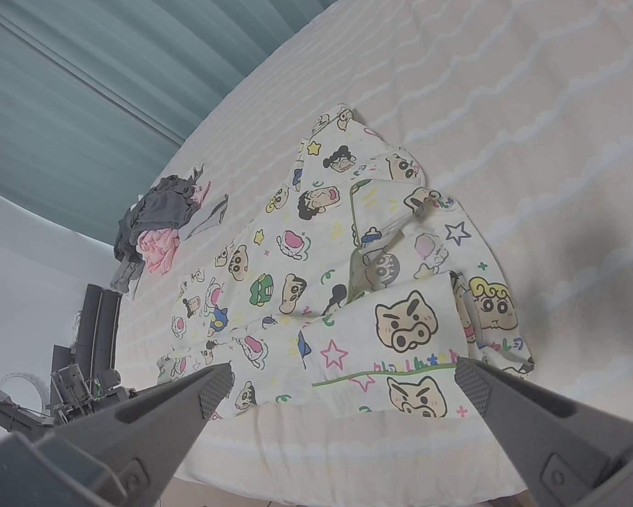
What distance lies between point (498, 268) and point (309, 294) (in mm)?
200

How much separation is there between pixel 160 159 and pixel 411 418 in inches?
79.88

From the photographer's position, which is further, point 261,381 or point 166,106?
point 166,106

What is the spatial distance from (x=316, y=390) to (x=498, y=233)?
225 mm

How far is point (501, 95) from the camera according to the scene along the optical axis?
0.632 feet

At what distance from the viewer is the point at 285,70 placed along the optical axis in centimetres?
67.2

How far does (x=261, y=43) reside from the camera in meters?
1.064

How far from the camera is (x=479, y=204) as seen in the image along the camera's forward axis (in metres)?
0.197

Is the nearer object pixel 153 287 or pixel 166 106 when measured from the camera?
pixel 153 287

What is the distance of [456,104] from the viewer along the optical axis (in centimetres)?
23.7

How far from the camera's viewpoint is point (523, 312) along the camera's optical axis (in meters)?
0.146

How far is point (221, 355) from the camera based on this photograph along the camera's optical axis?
33.2 centimetres

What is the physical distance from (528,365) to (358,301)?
0.487ft

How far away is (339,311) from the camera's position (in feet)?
0.674

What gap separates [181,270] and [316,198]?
447 millimetres

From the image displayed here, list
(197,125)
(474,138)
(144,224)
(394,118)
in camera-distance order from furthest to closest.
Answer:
(197,125) > (144,224) > (394,118) > (474,138)

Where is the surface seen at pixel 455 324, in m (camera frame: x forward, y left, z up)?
(0.139, -0.092, -0.048)

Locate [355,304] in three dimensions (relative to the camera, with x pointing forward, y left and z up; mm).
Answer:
(198, -32, -43)

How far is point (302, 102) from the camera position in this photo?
48.7cm

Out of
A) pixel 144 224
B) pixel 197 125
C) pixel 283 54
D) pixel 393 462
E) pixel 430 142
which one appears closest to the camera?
pixel 393 462

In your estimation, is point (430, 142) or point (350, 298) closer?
point (350, 298)

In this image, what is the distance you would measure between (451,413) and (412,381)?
3.6cm

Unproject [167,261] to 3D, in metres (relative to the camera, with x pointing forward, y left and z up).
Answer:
(0.627, 0.431, -0.023)
